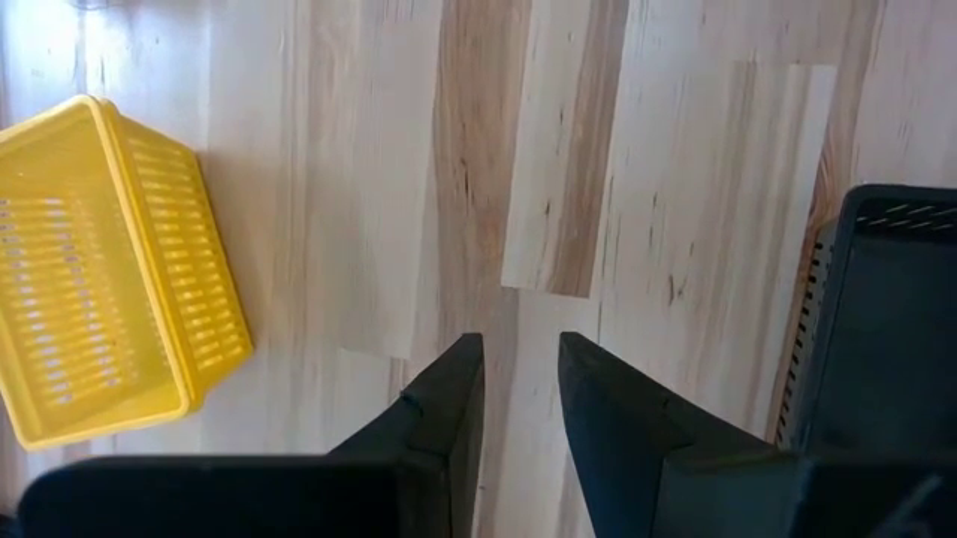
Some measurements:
- The yellow basket located at column 124, row 334 would end up on which side, right or left, if the picture were turned through 360°?
= left
- If the robot kept only the right half of the image, would the part of the black basket located at column 869, row 402 still be visible?
= yes
